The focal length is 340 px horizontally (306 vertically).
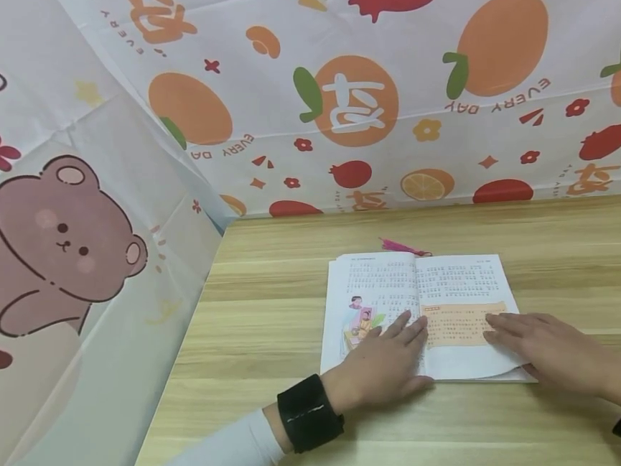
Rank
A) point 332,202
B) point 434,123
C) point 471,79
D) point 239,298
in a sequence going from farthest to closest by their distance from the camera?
point 332,202 → point 239,298 → point 434,123 → point 471,79

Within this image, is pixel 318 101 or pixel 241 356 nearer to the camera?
pixel 318 101

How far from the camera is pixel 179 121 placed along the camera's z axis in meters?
0.530

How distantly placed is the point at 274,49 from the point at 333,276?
382 mm

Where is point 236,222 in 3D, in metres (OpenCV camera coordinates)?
(-0.155, -0.026, 0.745)

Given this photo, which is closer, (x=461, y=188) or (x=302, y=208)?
(x=461, y=188)

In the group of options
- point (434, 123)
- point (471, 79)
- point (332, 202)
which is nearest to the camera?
point (471, 79)

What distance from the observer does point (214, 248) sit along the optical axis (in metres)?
0.696

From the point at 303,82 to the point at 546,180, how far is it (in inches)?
18.83

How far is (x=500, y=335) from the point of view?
0.418 meters

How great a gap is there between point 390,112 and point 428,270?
0.944ft

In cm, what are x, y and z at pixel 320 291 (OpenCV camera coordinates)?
(1.8, 11.0, 57.9)

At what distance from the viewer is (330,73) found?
446mm

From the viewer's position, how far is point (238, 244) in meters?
0.689

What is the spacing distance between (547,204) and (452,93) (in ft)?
1.156

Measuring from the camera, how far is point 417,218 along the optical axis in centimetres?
67.1

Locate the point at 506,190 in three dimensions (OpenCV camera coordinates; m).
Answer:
(0.375, -0.091, 0.610)

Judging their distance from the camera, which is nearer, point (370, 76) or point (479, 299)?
point (370, 76)

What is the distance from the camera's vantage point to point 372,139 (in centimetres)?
52.6

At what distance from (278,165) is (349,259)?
0.221m

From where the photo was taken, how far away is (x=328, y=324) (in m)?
0.535

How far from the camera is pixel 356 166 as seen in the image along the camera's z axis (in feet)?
1.895

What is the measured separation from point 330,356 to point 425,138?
399 mm
